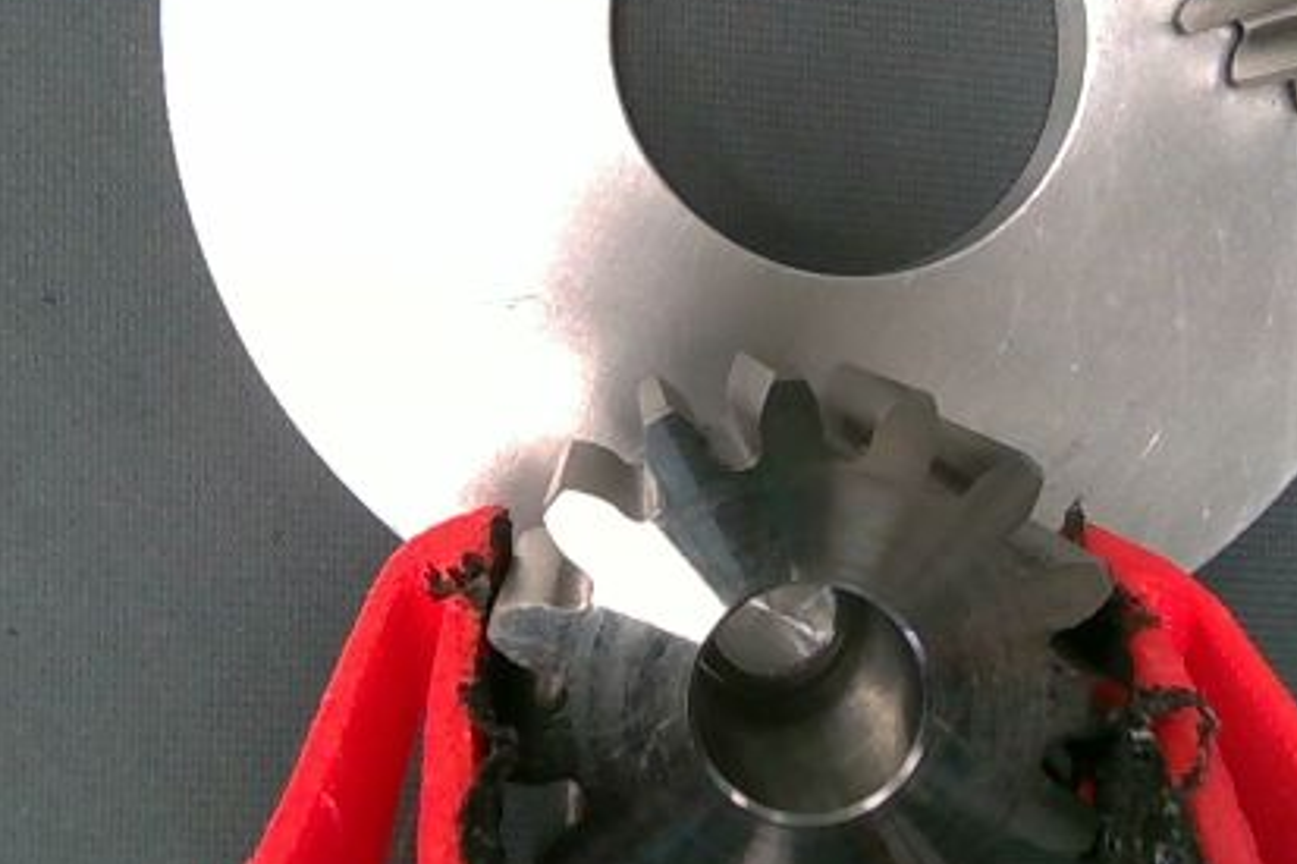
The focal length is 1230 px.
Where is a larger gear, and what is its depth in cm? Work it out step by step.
Location: (808, 727)
Opposite edges: (525, 667), (1092, 711)
Size in pixels = √((1092 - 525)² + (711 - 667)²) = 569 px
Physical size ≈ 3.7 cm
Distance from the camera = focal length · physical size / size in pixels = 1230 · 3.7 / 569 = 8.0 cm
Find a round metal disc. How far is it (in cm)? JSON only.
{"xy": [450, 252], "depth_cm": 12.5}
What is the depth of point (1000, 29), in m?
0.136
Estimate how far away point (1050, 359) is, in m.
0.132
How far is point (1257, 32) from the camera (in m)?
0.127
